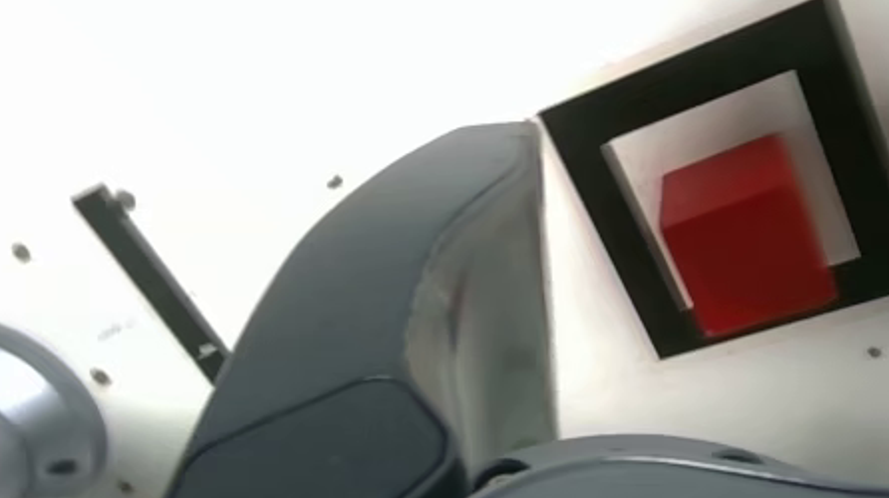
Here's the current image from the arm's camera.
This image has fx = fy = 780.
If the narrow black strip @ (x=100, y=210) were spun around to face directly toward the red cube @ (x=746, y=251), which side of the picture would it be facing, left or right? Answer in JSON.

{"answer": "right"}

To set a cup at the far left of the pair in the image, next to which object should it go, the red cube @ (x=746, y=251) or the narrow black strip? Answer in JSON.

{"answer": "the narrow black strip"}

